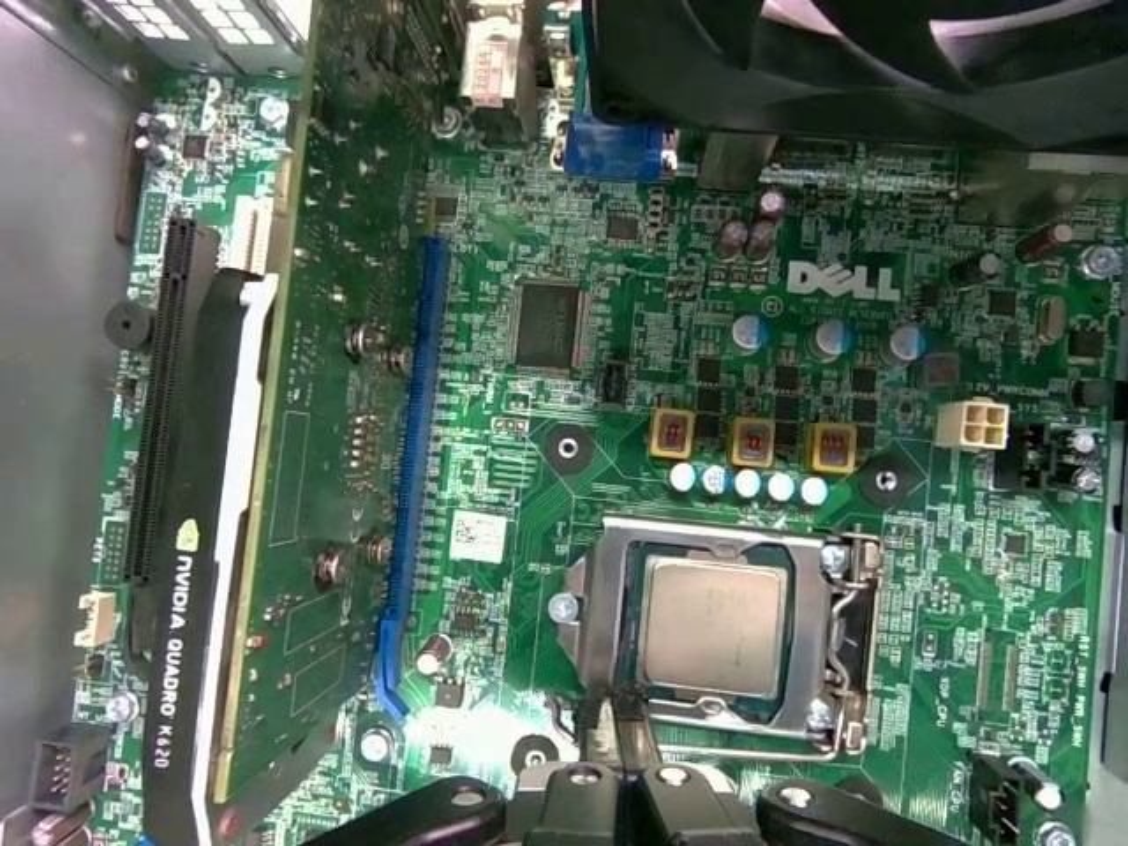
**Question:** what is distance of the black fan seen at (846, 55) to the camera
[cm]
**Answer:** About 10.9 centimeters

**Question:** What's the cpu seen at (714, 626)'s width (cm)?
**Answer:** About 3.2 centimeters

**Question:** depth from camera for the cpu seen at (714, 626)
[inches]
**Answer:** About 6.3 inches

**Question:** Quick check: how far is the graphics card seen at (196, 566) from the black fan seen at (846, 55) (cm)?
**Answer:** About 12.7 centimeters

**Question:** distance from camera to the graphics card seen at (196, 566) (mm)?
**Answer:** About 102 millimeters

